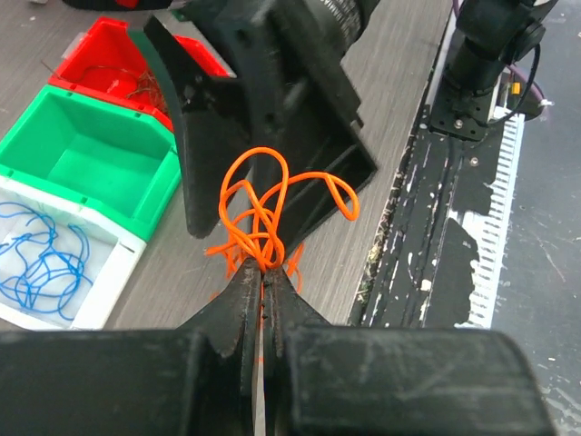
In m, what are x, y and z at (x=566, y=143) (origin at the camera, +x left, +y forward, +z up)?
(-0.354, 0.523, 0.095)

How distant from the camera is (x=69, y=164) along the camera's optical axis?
0.476 metres

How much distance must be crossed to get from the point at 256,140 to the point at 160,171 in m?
0.292

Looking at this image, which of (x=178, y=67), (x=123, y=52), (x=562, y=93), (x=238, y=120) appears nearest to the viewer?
(x=178, y=67)

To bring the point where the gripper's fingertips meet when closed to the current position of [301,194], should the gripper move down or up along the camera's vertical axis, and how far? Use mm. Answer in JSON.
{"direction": "up", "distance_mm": 30}

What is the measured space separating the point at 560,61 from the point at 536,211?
0.256m

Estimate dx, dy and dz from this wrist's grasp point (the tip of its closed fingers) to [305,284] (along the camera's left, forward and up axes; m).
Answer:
(-0.028, 0.283, -0.054)

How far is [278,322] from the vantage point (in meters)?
0.085

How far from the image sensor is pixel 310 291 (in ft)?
1.410

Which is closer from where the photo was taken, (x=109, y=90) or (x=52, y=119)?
(x=52, y=119)

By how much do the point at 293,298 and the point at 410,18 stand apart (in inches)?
24.86

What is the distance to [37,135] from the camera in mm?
431

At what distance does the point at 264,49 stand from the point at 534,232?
448 millimetres

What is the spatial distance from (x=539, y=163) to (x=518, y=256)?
0.444 ft

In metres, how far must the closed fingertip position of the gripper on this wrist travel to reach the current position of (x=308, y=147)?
0.061

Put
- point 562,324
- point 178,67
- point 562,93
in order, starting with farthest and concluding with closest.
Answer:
1. point 562,93
2. point 562,324
3. point 178,67

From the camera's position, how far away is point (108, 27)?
47.9 cm

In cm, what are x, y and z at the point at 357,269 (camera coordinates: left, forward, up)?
(-7.3, 44.2, -5.7)

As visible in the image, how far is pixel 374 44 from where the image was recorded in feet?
1.921

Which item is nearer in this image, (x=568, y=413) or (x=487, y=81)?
(x=568, y=413)

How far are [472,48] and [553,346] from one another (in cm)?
35.3

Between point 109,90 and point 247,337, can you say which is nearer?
point 247,337

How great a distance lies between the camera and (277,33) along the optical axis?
136 millimetres

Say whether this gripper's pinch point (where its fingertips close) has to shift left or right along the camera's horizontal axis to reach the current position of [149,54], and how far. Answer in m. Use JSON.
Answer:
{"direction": "left", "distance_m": 0.058}

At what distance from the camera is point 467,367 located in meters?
0.034

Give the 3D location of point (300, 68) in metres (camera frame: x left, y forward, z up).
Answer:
(-0.003, 0.149, 0.057)

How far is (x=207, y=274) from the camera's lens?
1.412ft
